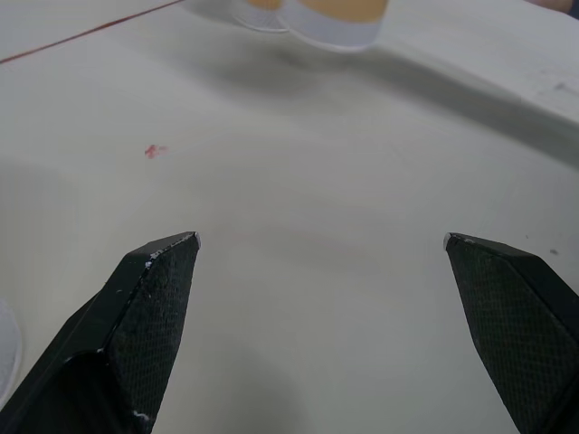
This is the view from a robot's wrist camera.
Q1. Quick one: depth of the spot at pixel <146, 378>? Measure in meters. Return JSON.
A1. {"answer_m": 0.066}

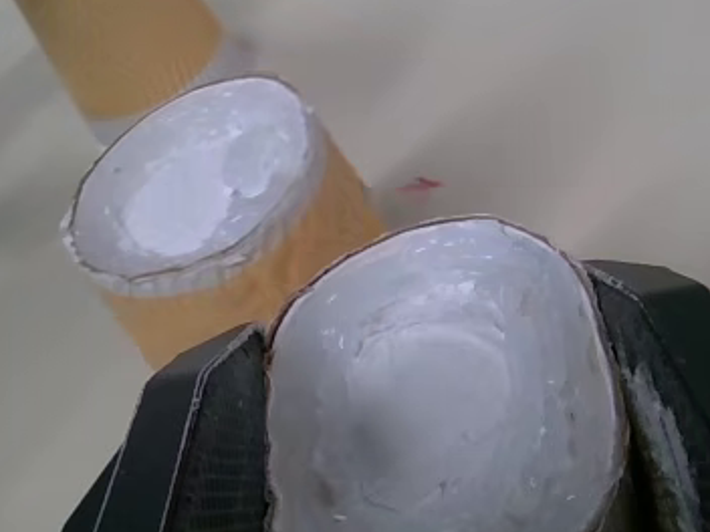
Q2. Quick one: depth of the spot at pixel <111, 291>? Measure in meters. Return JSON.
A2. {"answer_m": 0.136}

